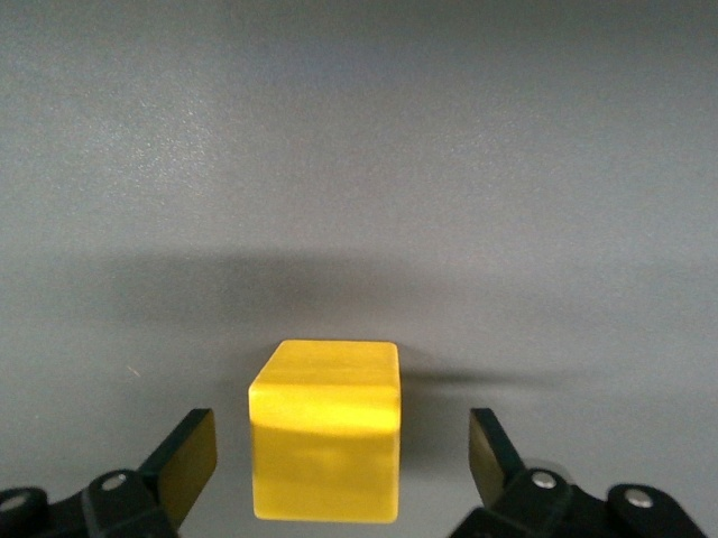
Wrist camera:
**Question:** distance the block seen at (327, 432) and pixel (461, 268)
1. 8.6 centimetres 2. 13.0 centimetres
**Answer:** 1

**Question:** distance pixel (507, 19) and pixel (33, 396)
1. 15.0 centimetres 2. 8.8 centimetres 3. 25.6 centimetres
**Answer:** 3

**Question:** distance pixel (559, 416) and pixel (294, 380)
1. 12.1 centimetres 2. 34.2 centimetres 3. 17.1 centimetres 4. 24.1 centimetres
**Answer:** 1

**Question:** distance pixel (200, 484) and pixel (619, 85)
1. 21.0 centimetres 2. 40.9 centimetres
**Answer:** 1

